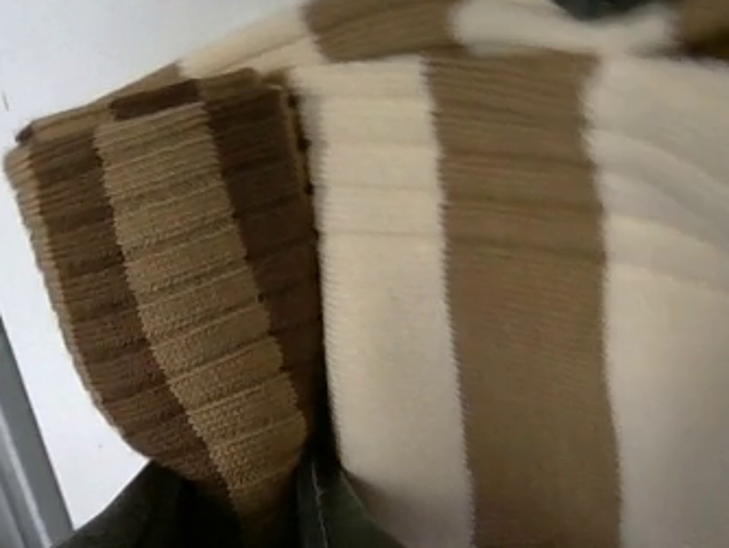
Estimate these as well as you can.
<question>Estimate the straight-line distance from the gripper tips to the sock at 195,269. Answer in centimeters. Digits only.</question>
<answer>4.4</answer>
